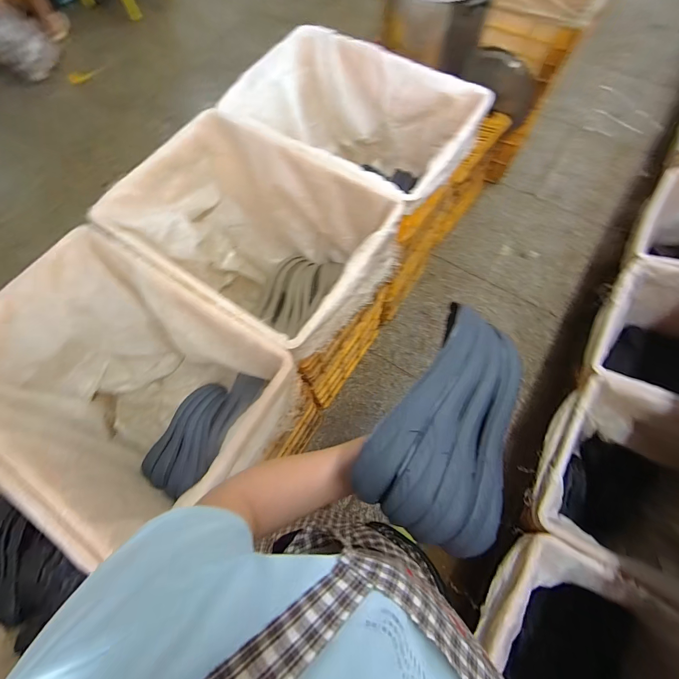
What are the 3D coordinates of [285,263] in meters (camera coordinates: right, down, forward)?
(-0.178, -0.251, 1.103)

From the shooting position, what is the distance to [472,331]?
42.7 centimetres

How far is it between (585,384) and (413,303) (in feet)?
2.53

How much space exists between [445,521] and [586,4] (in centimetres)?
171.6

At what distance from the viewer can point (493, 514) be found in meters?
0.36

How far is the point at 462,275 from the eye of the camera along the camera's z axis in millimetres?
1728

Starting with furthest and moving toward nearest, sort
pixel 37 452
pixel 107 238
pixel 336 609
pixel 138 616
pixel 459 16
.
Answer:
pixel 459 16, pixel 107 238, pixel 37 452, pixel 336 609, pixel 138 616

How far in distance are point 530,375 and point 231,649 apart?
5.182ft

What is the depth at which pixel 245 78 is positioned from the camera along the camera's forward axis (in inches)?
39.53

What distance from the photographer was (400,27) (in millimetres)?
1093

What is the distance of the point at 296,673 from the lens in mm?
177

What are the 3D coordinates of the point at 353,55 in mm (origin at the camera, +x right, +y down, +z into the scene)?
(45, -890, 1038)

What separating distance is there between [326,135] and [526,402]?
137.3 centimetres

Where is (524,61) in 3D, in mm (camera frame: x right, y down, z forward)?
(750, -1123, 1341)

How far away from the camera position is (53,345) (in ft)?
2.77

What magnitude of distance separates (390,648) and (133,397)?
1.07 metres

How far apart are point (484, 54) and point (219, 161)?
3.950 ft

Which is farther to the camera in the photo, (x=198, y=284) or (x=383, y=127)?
(x=383, y=127)

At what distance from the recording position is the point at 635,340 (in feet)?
3.97

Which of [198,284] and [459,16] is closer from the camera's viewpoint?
[198,284]

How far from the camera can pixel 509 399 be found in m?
0.41

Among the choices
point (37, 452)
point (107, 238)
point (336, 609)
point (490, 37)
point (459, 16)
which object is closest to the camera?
point (336, 609)

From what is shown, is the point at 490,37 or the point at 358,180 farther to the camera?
the point at 490,37
